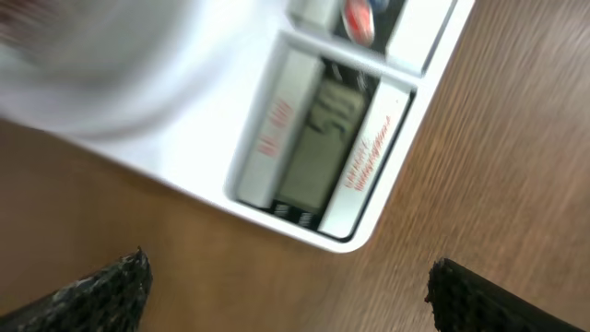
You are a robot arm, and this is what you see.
where's the scale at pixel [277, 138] from the tool tip, lateral vertical and depth
Measure in cm.
left by 0.6, up by 2.9, forward by 4.3
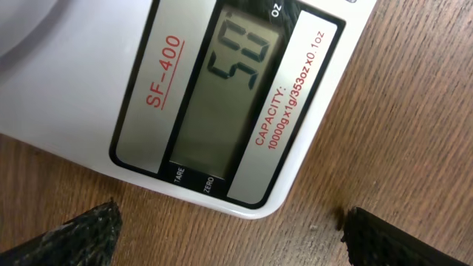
where's the scale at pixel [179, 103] from the tool tip, lateral vertical and depth
Measure in cm.
left by 1.7, up by 4.7, forward by 0.1
